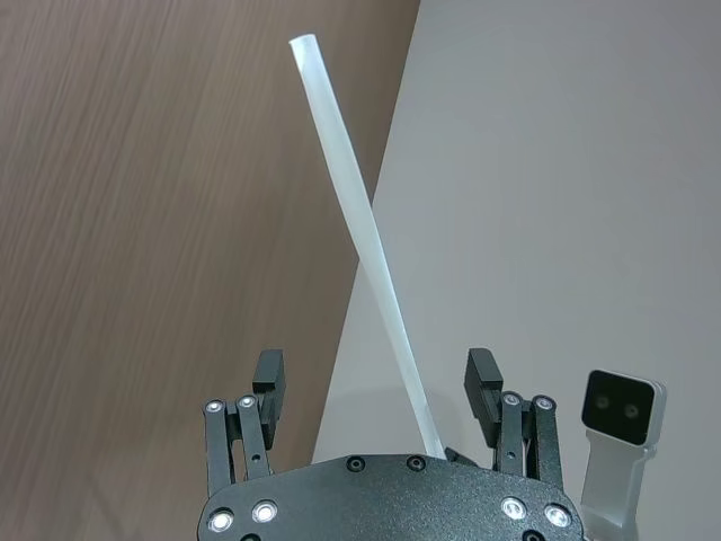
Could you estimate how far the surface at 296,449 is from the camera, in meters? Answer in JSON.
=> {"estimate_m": 0.737}
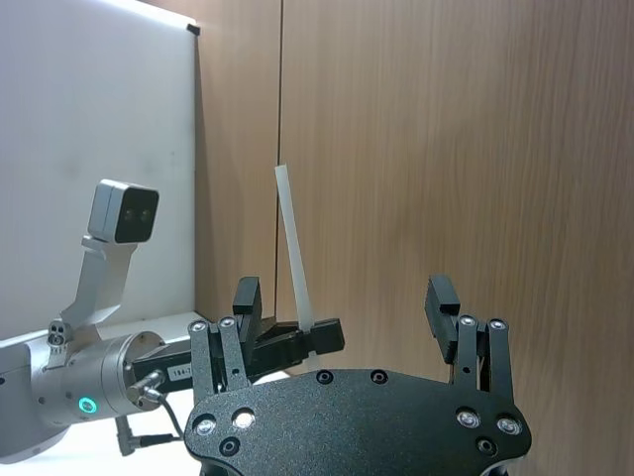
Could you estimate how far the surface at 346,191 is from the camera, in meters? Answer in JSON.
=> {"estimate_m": 0.522}
